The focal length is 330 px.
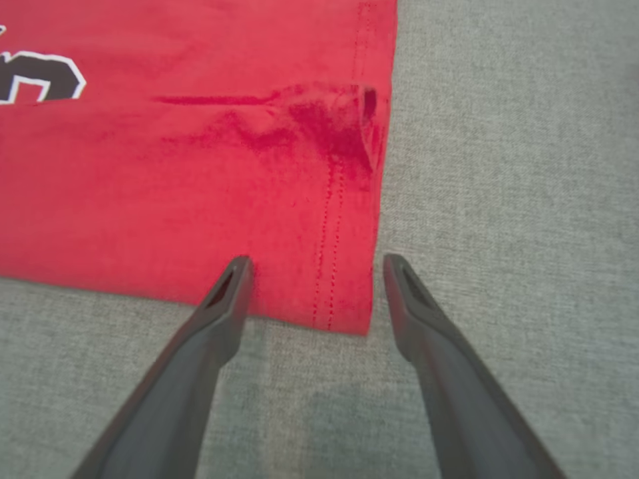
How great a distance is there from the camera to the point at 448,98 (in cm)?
14.9

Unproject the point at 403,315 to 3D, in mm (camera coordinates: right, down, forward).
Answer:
(22, 20, 86)

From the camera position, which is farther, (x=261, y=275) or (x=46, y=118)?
(x=46, y=118)

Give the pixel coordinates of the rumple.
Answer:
[338,120]

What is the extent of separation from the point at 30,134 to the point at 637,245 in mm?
251

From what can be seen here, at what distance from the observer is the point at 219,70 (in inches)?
5.83

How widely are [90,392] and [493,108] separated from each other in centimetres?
19.5

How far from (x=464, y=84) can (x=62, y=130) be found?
0.181 m

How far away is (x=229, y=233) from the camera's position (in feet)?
0.395

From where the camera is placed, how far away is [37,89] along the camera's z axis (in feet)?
0.478

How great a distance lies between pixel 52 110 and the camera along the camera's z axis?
13.9 centimetres

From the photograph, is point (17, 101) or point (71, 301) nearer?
point (71, 301)

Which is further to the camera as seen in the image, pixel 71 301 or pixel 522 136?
pixel 522 136

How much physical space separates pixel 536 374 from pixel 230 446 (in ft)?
0.337

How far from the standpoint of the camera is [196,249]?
0.118 m

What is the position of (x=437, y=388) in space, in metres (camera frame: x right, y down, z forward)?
(0.025, 0.032, 0.071)

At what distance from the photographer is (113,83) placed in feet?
0.480

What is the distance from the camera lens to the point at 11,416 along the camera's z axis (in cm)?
10.6
